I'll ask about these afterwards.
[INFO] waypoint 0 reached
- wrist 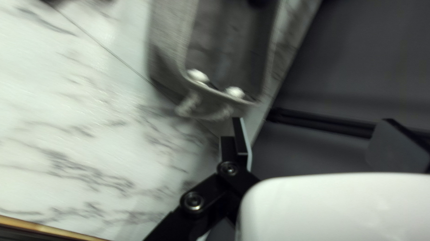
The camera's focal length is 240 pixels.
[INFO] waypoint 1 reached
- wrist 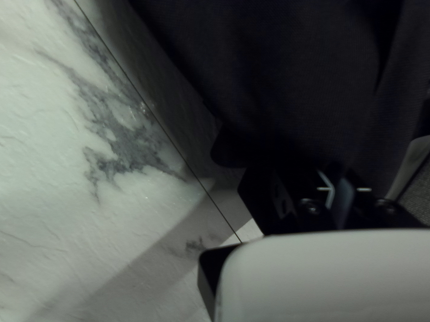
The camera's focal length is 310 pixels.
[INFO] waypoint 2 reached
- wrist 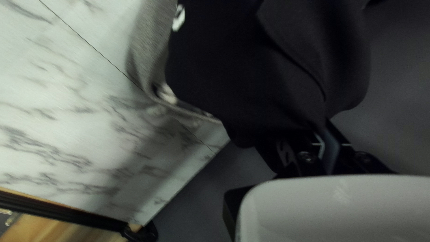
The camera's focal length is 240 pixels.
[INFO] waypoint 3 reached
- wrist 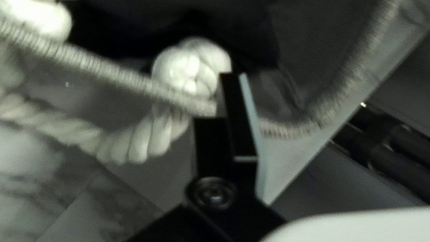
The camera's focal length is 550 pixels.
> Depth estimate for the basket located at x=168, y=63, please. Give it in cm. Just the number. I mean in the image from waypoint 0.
35.6
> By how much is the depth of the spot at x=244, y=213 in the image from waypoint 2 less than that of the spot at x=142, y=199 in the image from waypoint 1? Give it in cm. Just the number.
11.0
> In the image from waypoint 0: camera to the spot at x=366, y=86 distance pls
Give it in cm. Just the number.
56.8
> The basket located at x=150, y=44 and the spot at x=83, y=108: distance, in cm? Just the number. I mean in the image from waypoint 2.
17.8
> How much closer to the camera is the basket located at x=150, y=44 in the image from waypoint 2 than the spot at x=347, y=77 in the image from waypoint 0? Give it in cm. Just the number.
29.1
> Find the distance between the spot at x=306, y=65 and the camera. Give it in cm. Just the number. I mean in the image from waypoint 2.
12.4
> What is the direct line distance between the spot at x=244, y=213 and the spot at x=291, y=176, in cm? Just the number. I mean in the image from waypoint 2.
4.1
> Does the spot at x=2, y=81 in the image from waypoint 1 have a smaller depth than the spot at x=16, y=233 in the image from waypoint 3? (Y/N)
Y.
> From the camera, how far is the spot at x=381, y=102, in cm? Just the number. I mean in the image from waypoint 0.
53.2
